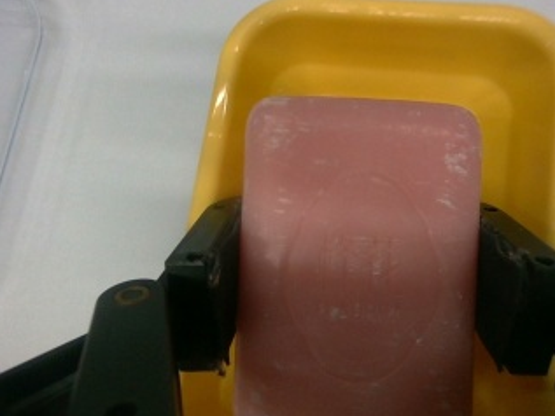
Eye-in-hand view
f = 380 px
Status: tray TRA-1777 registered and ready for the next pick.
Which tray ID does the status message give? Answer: TRA-1777
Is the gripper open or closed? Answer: The gripper is partly open, with its jaws on either side of a pink bar.
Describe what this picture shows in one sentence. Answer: A black gripper has its jaws on either side of a pink bar of soap above a yellow tray on a white surface.
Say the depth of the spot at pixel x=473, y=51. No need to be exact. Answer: 10 centimetres
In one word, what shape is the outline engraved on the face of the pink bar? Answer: Oval
